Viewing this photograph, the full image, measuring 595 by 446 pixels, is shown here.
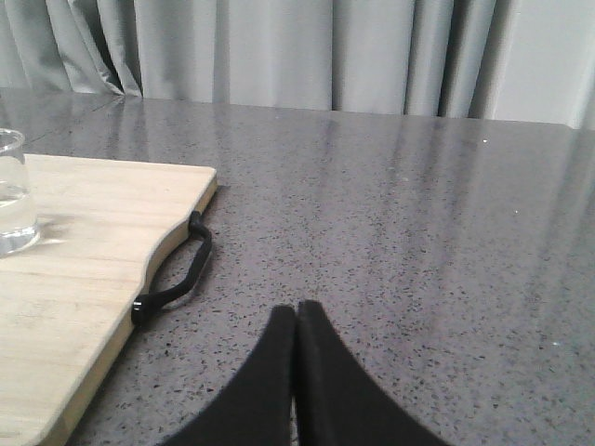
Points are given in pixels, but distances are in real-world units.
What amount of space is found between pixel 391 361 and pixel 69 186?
0.886ft

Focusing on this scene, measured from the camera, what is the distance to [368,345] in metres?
0.23

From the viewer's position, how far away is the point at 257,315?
0.25 meters

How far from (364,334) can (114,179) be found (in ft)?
0.78

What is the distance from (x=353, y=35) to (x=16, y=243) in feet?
1.80

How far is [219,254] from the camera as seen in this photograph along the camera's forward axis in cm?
30.4

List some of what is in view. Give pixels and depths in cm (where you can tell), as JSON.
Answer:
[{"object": "beaker", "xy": [12, 196]}, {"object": "black strap handle", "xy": [200, 261], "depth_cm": 27.2}]

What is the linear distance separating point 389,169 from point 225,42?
0.37 metres

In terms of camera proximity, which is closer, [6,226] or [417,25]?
[6,226]

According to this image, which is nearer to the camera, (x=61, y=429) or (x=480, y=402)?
(x=61, y=429)

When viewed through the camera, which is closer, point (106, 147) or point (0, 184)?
point (0, 184)

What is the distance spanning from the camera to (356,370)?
82mm

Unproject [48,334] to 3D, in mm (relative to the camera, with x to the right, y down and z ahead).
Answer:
(-109, 53, 199)

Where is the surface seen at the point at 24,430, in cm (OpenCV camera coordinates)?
(-9.4, 7.4, 15.6)

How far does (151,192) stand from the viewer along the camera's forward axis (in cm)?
34.4

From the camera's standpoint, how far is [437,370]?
0.22 meters

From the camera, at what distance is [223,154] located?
1.608 ft

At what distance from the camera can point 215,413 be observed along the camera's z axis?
0.07 metres
